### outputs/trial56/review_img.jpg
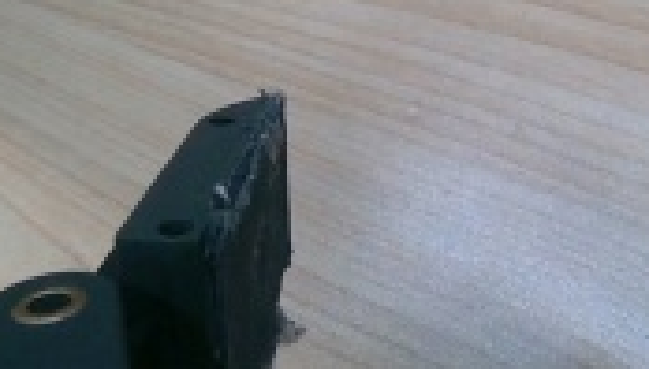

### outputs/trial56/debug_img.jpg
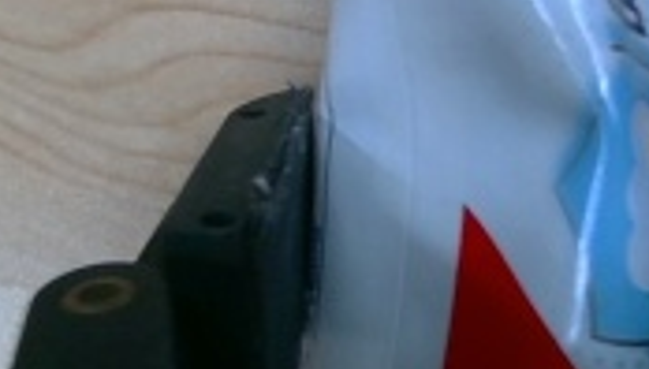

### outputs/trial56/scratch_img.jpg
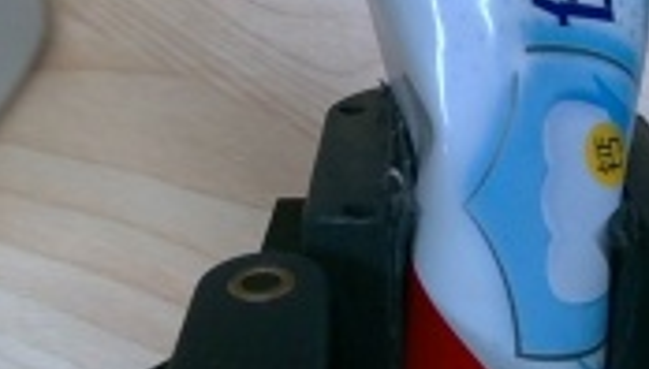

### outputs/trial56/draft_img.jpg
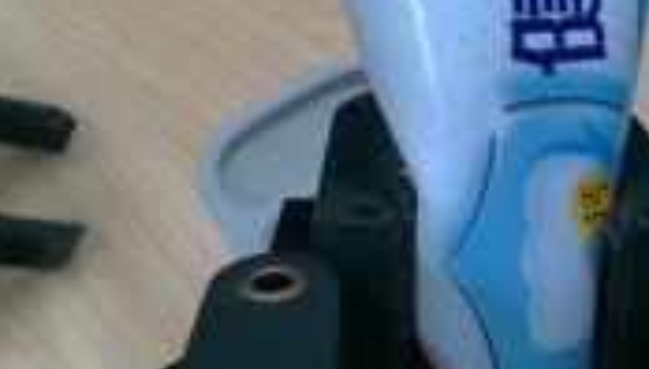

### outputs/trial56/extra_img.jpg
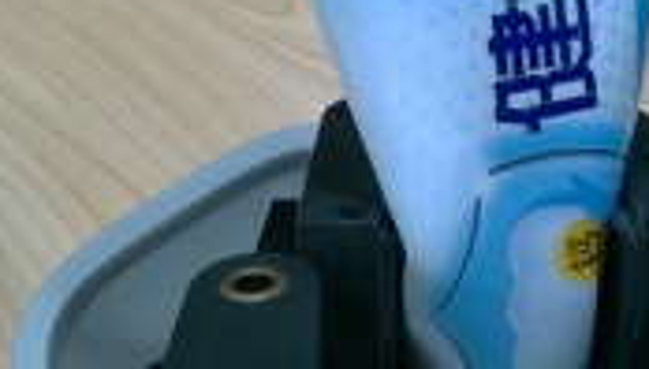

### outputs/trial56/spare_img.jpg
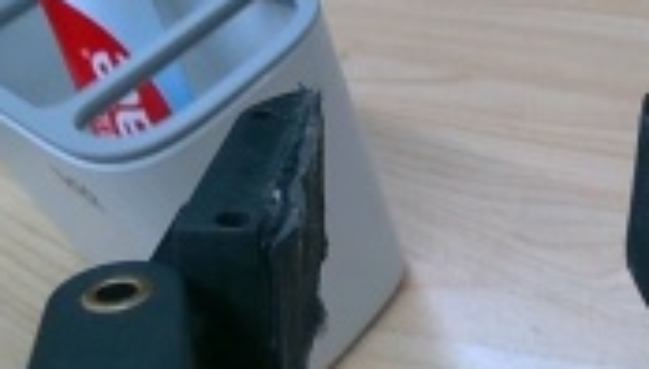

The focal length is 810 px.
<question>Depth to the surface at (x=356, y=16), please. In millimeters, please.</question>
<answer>408 mm</answer>
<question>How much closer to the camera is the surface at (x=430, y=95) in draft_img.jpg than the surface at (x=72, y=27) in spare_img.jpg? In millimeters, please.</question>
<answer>168 mm</answer>
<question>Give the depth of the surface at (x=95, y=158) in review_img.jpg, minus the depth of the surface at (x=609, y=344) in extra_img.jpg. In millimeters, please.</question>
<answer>78 mm</answer>
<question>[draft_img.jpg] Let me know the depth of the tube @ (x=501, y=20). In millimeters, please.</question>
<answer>69 mm</answer>
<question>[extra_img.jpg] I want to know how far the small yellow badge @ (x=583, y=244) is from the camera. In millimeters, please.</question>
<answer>76 mm</answer>
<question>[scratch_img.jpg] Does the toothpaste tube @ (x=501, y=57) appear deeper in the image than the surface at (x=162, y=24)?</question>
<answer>No</answer>
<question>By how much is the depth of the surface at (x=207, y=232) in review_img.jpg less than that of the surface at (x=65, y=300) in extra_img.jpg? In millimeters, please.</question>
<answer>69 mm</answer>
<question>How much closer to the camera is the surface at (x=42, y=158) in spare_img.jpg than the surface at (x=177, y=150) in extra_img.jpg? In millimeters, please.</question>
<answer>77 mm</answer>
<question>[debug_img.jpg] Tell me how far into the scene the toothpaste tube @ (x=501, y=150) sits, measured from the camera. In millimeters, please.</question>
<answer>65 mm</answer>
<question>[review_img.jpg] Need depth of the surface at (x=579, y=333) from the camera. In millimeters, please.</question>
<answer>126 mm</answer>
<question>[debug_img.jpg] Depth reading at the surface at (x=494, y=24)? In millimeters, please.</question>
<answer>64 mm</answer>
